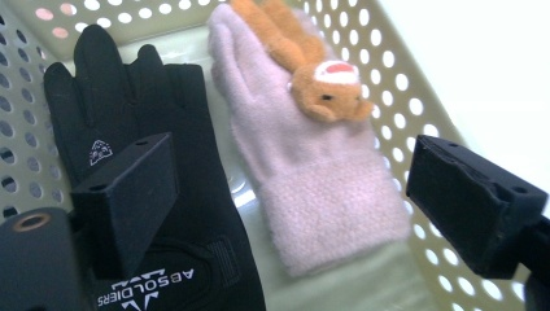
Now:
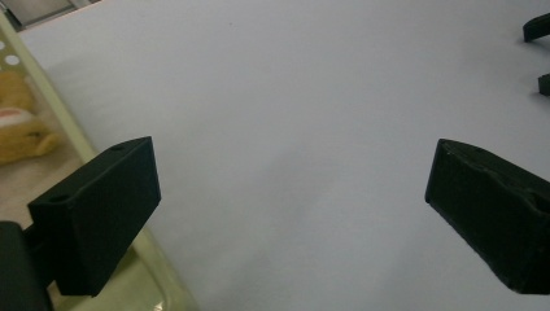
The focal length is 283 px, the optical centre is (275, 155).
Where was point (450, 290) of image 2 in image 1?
out of view
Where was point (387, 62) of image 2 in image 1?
out of view
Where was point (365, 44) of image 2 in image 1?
out of view
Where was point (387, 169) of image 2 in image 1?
out of view
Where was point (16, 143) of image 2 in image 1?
[348, 105]
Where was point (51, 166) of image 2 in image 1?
[353, 134]
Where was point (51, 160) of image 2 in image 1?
[354, 127]
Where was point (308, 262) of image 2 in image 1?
out of view
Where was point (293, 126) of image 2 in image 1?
[545, 157]
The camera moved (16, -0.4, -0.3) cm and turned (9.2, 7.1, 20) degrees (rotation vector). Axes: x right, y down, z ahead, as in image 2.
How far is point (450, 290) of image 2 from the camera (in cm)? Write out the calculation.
Same point in image 1: out of view, so can't triangulate
Estimated depth ≈ 18.6 cm
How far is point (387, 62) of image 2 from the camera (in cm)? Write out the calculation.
Same point in image 1: out of view, so can't triangulate
Estimated depth ≈ 29.2 cm
